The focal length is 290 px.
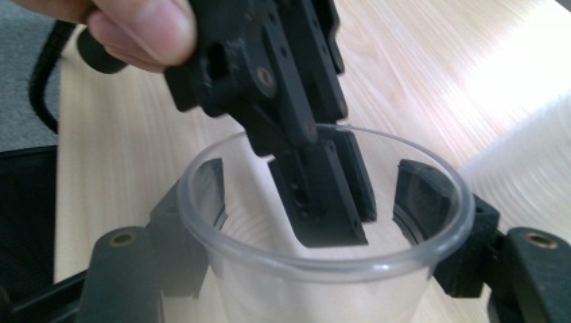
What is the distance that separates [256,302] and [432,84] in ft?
0.865

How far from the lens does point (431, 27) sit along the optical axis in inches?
12.52

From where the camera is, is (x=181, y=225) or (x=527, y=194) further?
(x=527, y=194)

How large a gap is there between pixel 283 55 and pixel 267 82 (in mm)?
13

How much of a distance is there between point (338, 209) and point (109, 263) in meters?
0.066

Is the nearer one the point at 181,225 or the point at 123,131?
the point at 181,225

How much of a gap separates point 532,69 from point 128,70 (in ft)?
1.285

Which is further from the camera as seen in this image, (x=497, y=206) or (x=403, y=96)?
(x=403, y=96)

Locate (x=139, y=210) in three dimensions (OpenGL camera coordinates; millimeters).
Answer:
(-81, -27, -164)

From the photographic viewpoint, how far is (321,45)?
0.116 metres

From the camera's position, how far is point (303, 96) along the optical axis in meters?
0.094

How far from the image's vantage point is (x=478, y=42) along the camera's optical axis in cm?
31.8

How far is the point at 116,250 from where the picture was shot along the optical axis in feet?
0.200

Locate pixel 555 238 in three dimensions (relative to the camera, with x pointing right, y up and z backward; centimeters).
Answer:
(6.1, -1.7, -6.5)

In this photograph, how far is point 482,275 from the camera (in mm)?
75

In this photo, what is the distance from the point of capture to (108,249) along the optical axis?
0.062 m

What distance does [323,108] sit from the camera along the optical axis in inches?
4.82

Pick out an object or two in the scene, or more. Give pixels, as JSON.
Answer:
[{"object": "clear cup", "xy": [323, 269]}]
